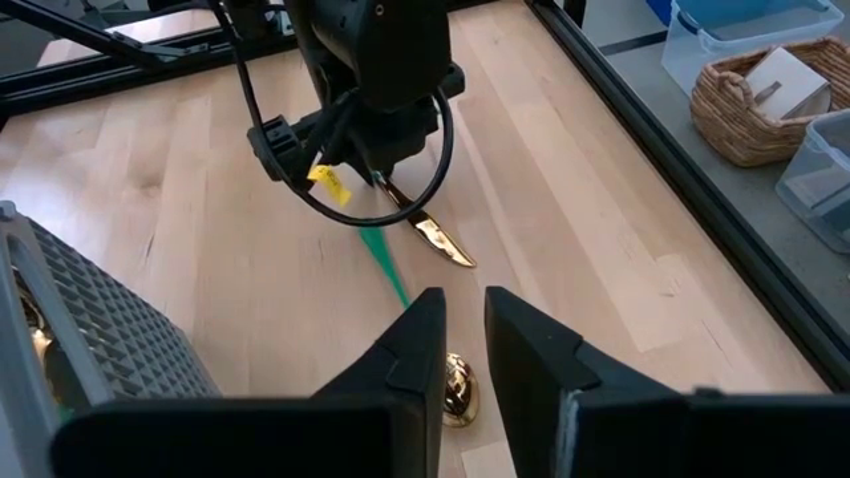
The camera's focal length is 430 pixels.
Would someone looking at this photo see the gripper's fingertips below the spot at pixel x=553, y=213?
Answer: yes
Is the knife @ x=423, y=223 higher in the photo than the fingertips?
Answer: yes
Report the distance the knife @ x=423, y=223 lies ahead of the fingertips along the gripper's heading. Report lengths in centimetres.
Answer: 27.2 centimetres
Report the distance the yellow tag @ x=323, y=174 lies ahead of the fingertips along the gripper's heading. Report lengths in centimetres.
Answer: 24.3 centimetres
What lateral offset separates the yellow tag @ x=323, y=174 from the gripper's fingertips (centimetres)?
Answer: left 9.0 centimetres
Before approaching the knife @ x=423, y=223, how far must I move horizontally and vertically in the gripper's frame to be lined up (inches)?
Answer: left 0.4 inches / down 2.7 inches
